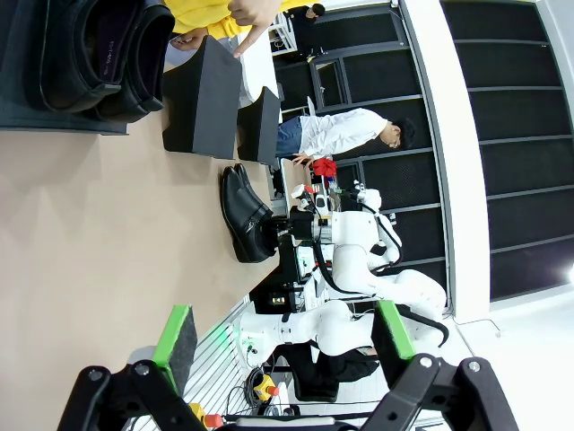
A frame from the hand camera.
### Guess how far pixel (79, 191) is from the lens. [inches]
Depth: 14.8 inches.

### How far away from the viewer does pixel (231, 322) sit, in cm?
Approximately 107.6 centimeters.

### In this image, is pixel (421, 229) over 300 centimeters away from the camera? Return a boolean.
true

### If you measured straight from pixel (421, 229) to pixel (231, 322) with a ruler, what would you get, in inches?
169.0 inches

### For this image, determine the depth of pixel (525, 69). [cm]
Approximately 355.1 centimeters.

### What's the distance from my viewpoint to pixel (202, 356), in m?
0.872 meters.

